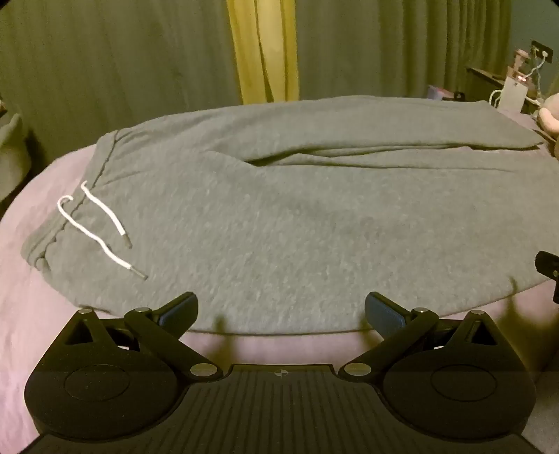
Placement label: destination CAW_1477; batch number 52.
### What's the depth to the point at (130, 234)? Report lengths in centimeters.
26.1 cm

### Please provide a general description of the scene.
A grey garment with white drawstrings is spread out on a pale pink surface, with the two black fingers of a gripper in the foreground. Behind it hang greenish-grey curtains and a strip of yellow fabric. A few small items, including a white cable, are visible towards the upper right.

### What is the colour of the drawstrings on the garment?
White

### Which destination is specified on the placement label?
The specified destination is CAW_1477.

### distance the point at (123, 307) and the point at (430, 352)
Report lengths in centimeters.
23.5 cm

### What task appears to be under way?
The gripper appears to be about to fold or otherwise handle the garment laid out before it.

### Which one's nearer, the point at (450, 174) or the grey pants at (280, 217)?
The grey pants at (280, 217)

### Give an estimate of the distance between the grey pants at (280, 217) and the point at (217, 330). Report lengths in centimeters.
12.7 cm

